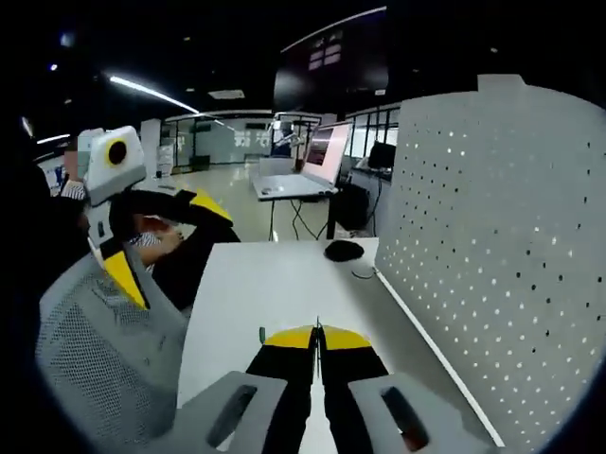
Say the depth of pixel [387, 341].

About 10 inches.

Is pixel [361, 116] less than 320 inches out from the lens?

Yes.

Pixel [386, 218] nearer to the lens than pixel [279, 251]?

Yes.

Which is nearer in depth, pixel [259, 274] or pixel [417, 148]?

Pixel [417, 148].

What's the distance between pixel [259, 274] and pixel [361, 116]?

About 221 inches.

